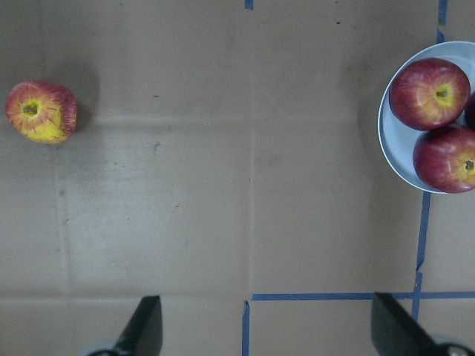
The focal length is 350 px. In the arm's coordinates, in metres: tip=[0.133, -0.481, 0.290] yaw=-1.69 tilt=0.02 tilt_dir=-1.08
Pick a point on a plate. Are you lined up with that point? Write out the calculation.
Plate: pixel (398, 139)
Where the gripper would land: (245, 199)
Gap right in the picture ≈ 0.195 m
Gap up in the picture ≈ 0.075 m
Picture right, in the arm's axes = (cos(yaw), sin(yaw)) = (cos(-1.69), sin(-1.69)) = (-0.119, -0.993)
Picture up, in the arm's axes = (-sin(yaw), cos(yaw)) = (0.993, -0.119)
Move = gap right × picture right + gap up × picture up = 0.195 × (-0.119, -0.993) + 0.075 × (0.993, -0.119) = (0.051, -0.203) m
New position = tip + move = (0.133, -0.481) + (0.051, -0.203) = (0.184, -0.684) m
Distance to move = √(0.051² + (-0.203)²) = 0.209 m
Lined up (within 0.02 m)? 0.209 ≥ 0.02, so no
